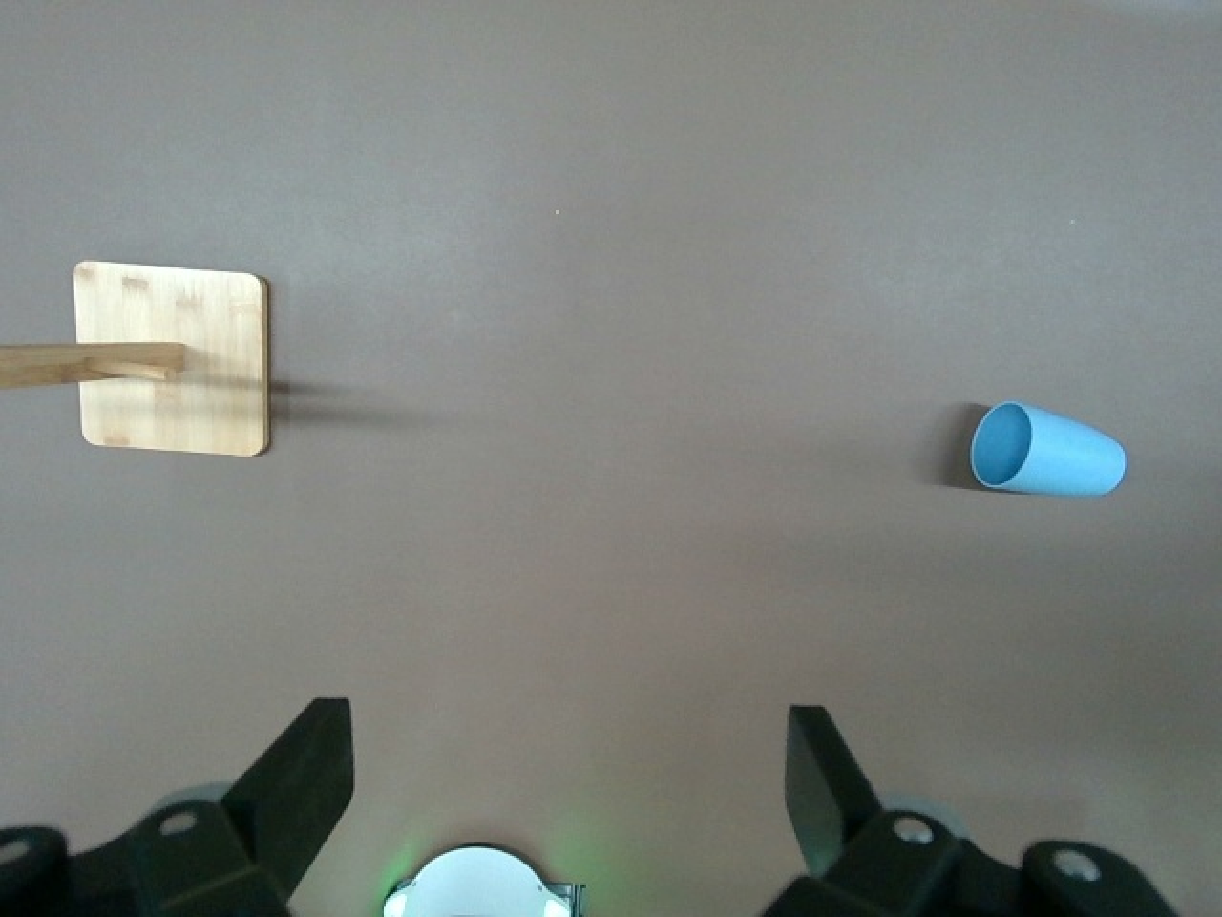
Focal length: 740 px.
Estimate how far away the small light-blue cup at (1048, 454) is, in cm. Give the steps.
Real span ≈ 6.9 cm
Opposite edges: (1043, 494), (1055, 415)
Span in the image = sqrt((1055 - 1043)^2 + (494 - 415)^2) = 80 px
Distance = focal length * real span / span in the image = 740 * 6.9 / 80 = 63.8 cm
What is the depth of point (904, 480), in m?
0.689
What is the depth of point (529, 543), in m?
0.689
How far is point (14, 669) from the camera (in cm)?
69.6
